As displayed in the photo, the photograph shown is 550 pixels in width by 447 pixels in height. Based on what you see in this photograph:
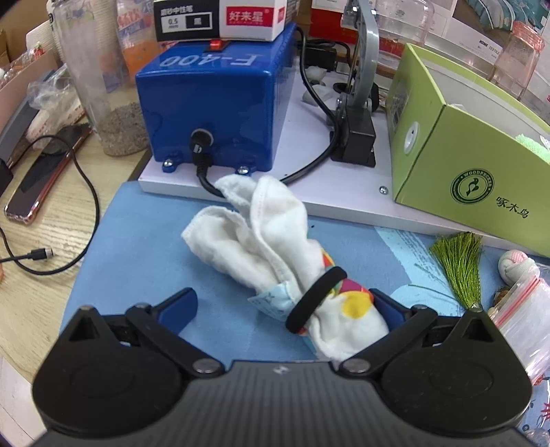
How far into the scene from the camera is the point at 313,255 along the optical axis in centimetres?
12.2

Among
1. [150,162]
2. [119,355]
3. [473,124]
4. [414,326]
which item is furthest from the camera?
[150,162]

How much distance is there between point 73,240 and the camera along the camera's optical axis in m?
0.17

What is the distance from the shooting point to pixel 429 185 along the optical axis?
0.16m

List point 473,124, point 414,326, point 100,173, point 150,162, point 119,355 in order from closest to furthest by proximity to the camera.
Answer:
point 119,355 < point 414,326 < point 473,124 < point 150,162 < point 100,173

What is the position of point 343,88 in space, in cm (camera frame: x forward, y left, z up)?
(27.2, -7.4, 17.0)

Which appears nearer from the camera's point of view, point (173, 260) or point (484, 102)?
point (173, 260)

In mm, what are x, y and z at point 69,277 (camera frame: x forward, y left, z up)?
(150, 171, -39)

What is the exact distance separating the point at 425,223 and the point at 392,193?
3.5 cm

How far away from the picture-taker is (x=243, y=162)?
7.13 inches

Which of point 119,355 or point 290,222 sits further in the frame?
point 290,222

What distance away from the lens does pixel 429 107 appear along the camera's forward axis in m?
0.13

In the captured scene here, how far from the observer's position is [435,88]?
0.397 ft

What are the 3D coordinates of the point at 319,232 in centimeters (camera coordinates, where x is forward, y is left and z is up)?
(18.0, -2.6, -0.3)

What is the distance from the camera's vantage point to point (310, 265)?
120mm

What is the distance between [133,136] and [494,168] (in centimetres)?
30.6

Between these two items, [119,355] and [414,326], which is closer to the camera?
[119,355]

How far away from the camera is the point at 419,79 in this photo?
15.0 cm

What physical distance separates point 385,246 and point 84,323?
186 mm

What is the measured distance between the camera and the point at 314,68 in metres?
0.28

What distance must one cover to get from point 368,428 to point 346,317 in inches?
2.90

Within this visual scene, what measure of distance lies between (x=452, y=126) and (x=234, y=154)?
146mm

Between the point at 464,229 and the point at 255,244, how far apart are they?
0.558 ft
